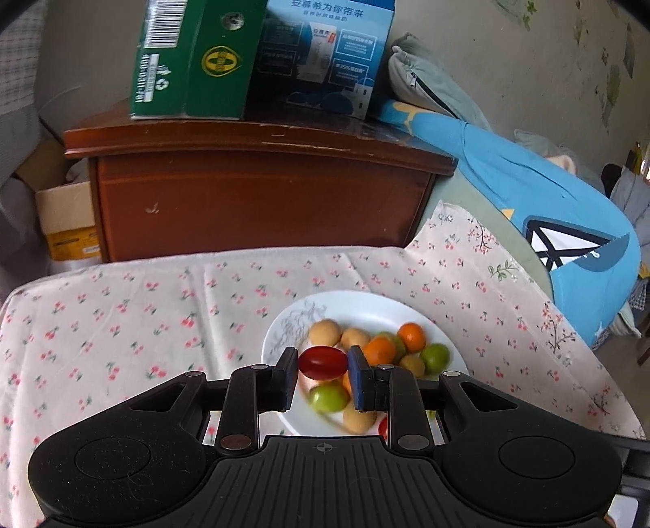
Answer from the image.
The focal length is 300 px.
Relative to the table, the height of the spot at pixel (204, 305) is 0.0 centimeters.
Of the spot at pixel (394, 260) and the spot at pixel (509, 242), the spot at pixel (509, 242) is higher.
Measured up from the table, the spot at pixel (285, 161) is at 12.5 centimeters.
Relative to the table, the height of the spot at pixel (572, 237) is 17.2 centimeters.
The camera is 22.8 centimeters above the table.
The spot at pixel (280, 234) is 2.5 centimeters above the table.
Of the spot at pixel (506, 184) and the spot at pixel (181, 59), the spot at pixel (506, 184) is lower.
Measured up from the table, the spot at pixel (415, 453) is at 16.9 centimeters.
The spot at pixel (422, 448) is 16.9 centimeters above the table.
